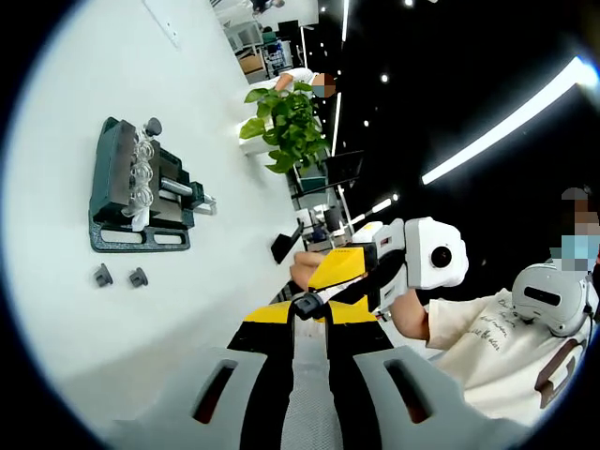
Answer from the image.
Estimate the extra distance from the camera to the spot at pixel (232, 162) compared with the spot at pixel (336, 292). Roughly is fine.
38 centimeters
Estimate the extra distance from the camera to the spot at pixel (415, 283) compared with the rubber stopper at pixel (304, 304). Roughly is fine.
7 centimeters
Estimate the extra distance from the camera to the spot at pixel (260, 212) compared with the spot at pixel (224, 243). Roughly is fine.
32 centimeters
